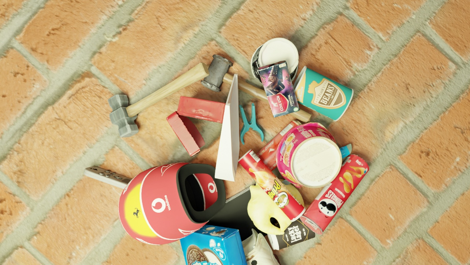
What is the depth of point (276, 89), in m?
0.87
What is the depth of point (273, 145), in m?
0.92
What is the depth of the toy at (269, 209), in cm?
94.5
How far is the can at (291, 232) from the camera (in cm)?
95.1
